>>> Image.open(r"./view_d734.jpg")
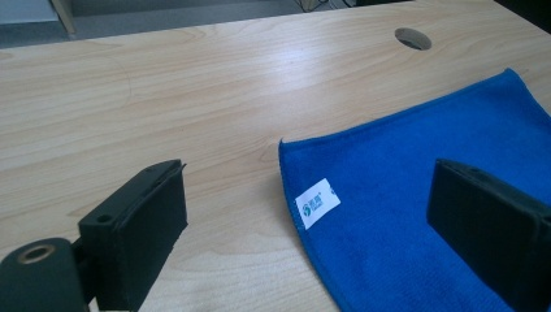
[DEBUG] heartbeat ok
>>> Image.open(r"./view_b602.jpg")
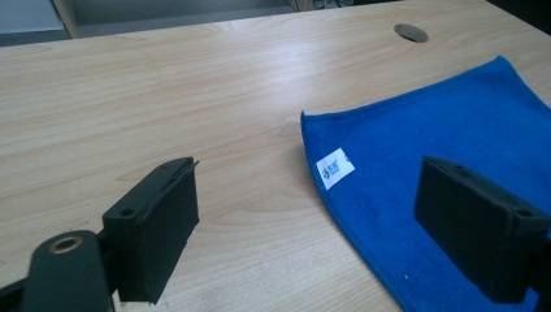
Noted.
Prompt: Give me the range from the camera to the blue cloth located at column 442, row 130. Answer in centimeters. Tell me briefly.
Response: Maybe 26.9cm.

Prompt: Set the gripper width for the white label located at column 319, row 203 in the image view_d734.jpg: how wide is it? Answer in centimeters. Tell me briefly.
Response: That'd be about 2.0cm.

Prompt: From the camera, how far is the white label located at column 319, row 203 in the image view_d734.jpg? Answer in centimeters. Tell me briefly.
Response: Maybe 19.2cm.

